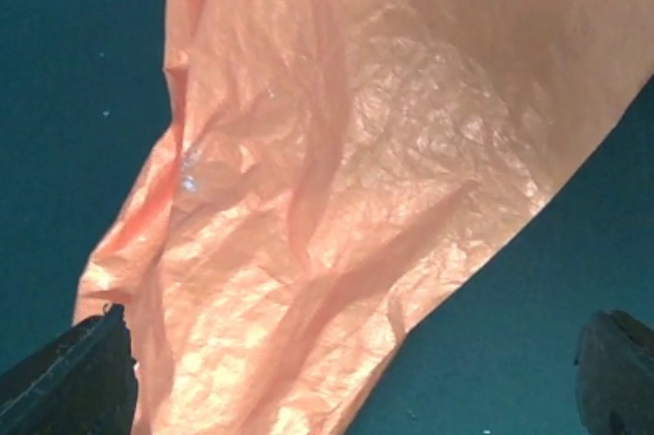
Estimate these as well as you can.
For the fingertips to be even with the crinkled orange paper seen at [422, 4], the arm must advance 3.8 inches.
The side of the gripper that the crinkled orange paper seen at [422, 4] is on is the right.
